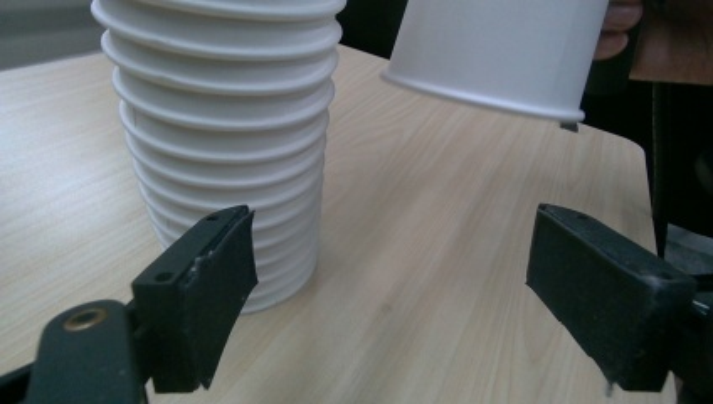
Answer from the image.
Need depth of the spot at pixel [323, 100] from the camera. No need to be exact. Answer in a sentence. The distance between the lens and the spot at pixel [323, 100] is 15 cm.
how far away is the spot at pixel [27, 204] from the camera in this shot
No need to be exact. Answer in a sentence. The camera is separated from the spot at pixel [27, 204] by 23 cm.
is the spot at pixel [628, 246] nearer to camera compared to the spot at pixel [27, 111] yep
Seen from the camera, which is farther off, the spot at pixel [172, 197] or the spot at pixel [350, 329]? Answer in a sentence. Of the spot at pixel [172, 197] and the spot at pixel [350, 329], the more remote from the camera is the spot at pixel [350, 329].
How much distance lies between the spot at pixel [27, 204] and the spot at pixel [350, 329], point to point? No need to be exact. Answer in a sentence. A string stretched from the spot at pixel [27, 204] to the spot at pixel [350, 329] would measure 22 cm.
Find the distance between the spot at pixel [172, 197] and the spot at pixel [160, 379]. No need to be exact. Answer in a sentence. The vector from the spot at pixel [172, 197] to the spot at pixel [160, 379] has a length of 9 cm.
